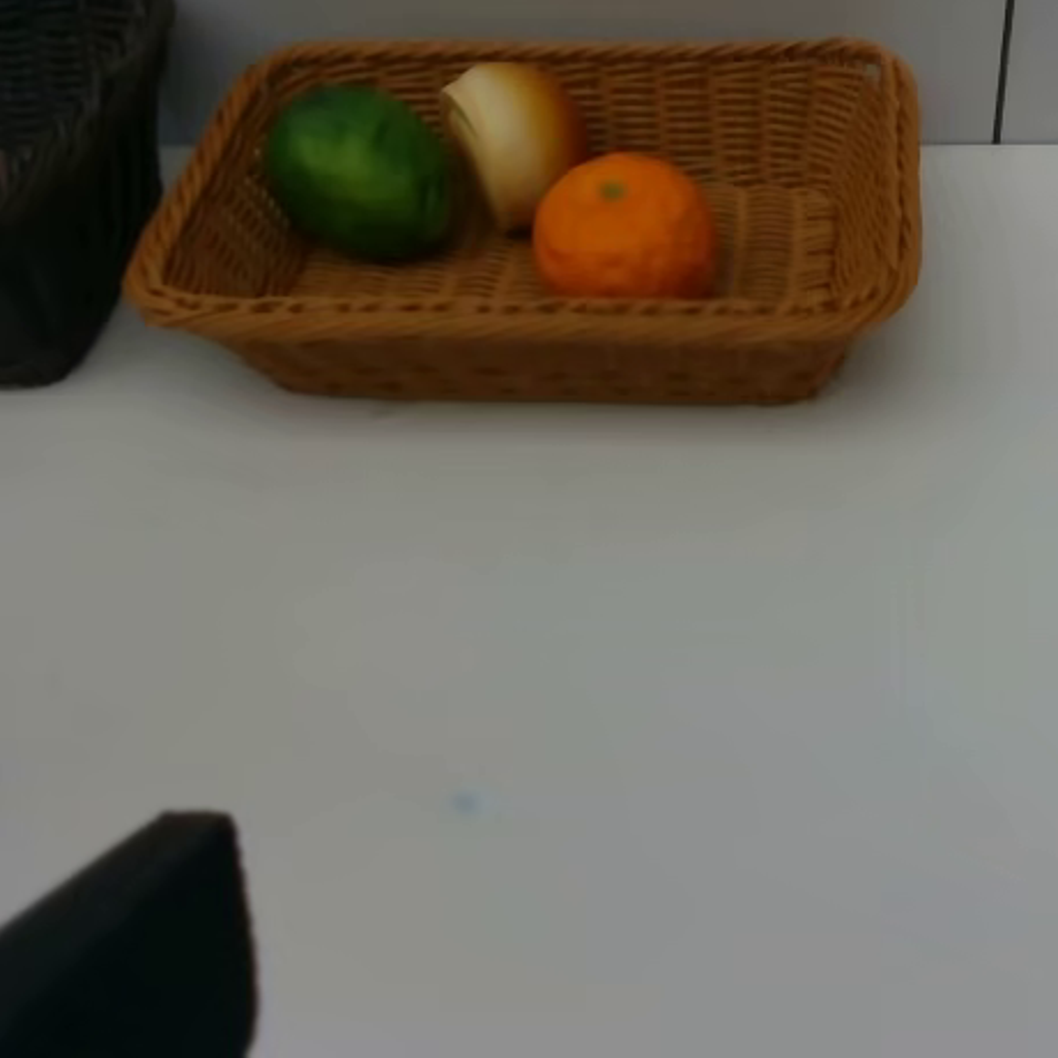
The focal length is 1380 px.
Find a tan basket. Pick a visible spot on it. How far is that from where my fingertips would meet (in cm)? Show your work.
Where the fingertips would meet: pixel (782, 871), depth ~ 12.0 cm
Tan basket: pixel (849, 205), depth ~ 59.3 cm
Ahead = object depth - fingertip depth = 59.3 - 12.0 = 47.3 cm
Right of the fingertips ~ 4.7 cm
Down from the fingertips ~ -16.3 cm
Distance = sqrt(ahead**2 + right**2 + down**2) = sqrt(47.3**2 + 4.7**2 + (-16.3)**2) = 50.3 cm
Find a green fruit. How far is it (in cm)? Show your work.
Position in the image: (359, 171)
Edge pixels: (265, 172), (449, 172)
Size in the image = 449 - 265 = 184 px
Actual size ~ 7.5 cm
Depth = focal length * actual size / size in the image = 1380 * 7.5 / 184 = 56.2 cm
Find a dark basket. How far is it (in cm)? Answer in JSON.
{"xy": [67, 162], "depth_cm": 52.4}
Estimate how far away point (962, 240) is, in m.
0.615
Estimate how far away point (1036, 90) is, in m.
0.644
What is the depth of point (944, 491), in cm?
50.8
